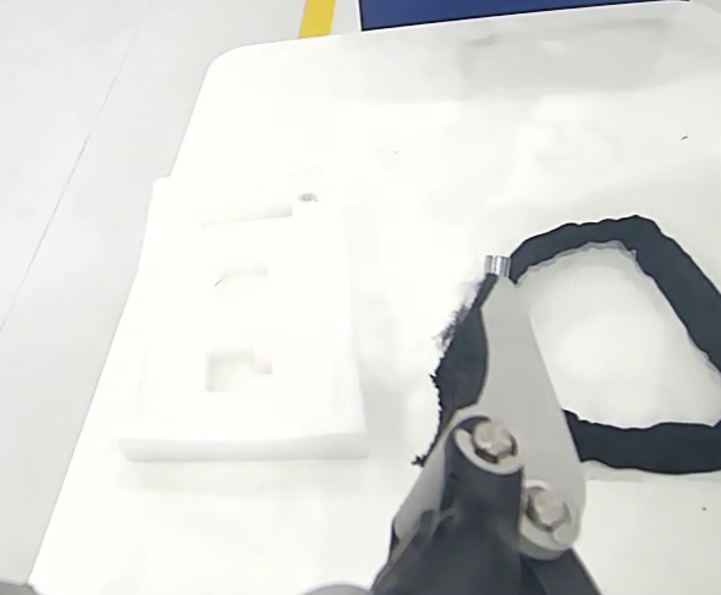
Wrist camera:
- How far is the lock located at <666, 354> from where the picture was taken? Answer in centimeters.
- roughly 51.9 centimeters
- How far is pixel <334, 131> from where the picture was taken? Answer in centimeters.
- roughly 69.0 centimeters
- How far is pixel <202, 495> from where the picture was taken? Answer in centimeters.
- roughly 46.5 centimeters
